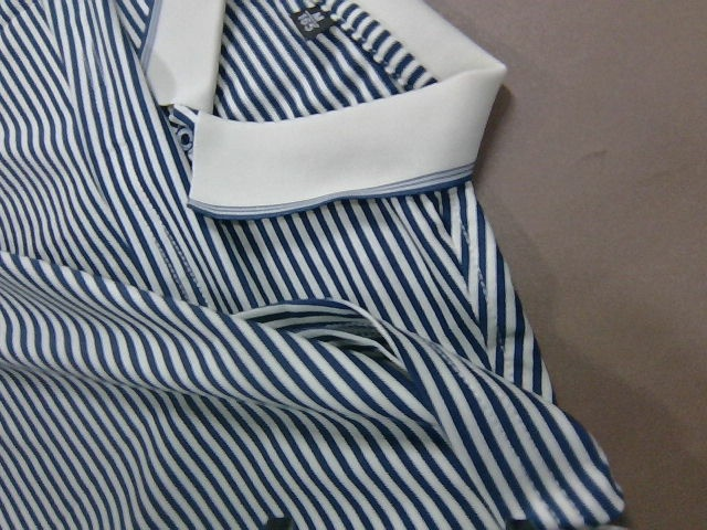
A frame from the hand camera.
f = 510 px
Operator: Depth-wise, the spot at pixel (639, 326) or the spot at pixel (486, 33): which comes first?
[a] the spot at pixel (486, 33)
[b] the spot at pixel (639, 326)
Robot: b
Operator: How far away from the viewer does the spot at pixel (487, 318) sit?
[a] 96 mm
[b] 317 mm
[c] 175 mm
Robot: c
Operator: Could you estimate how far the spot at pixel (649, 464) is from the camera?
[a] 100 mm
[b] 63 mm
[c] 160 mm
Robot: c
Operator: Work out whether the spot at pixel (97, 465) or the spot at pixel (525, 267) is the more distant one.
[a] the spot at pixel (97, 465)
[b] the spot at pixel (525, 267)
Robot: a
Operator: Looking at this photo, what's the depth of the spot at pixel (605, 35)?
[a] 84 mm
[b] 382 mm
[c] 179 mm
Robot: c
